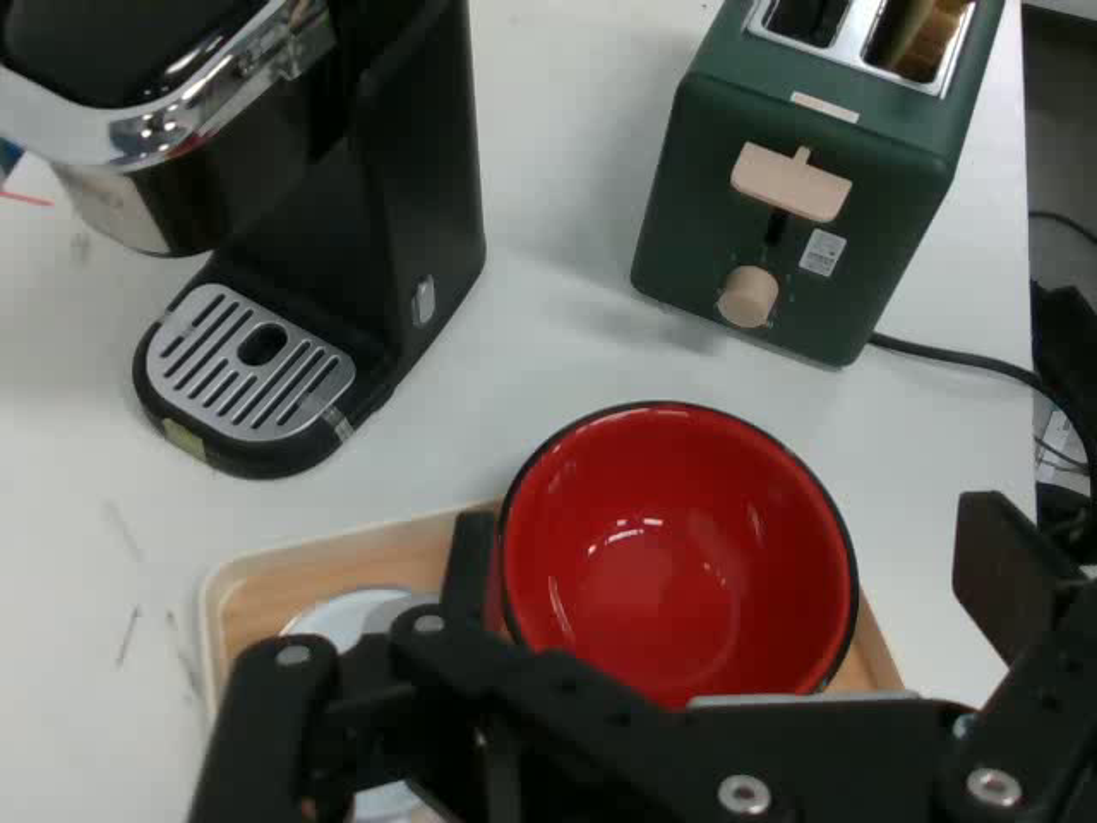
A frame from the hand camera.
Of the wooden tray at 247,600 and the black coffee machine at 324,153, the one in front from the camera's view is the black coffee machine.
